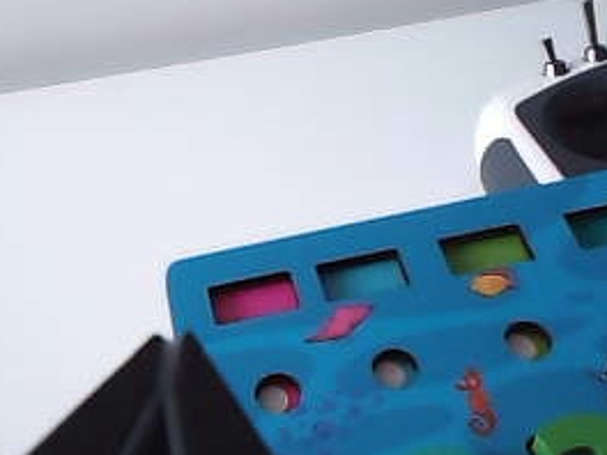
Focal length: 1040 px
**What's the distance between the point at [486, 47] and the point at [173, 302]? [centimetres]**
Close to 30.7 centimetres.

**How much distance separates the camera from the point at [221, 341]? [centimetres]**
It's roughly 29.8 centimetres from the lens.

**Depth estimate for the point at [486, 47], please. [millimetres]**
Looks like 557 millimetres.

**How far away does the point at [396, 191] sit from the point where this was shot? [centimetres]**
About 45.8 centimetres.

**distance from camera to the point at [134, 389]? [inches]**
I'd say 4.6 inches.

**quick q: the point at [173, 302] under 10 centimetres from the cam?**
no

